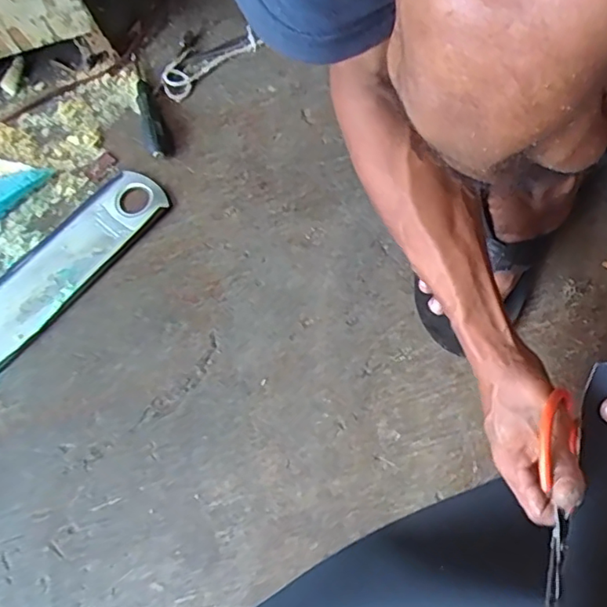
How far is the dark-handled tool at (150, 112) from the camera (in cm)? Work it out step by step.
Edge pixels: (132, 57), (164, 157)
True span across the line of sight: about 11.9 cm
Span in pixels = sqrt((164 - 132)^2 + (157 - 57)^2) = 105 px
Focal length: about 580 px
Distance from the camera = focal length * true span / span in pixels = 580 * 11.9 / 105 = 65.7 cm
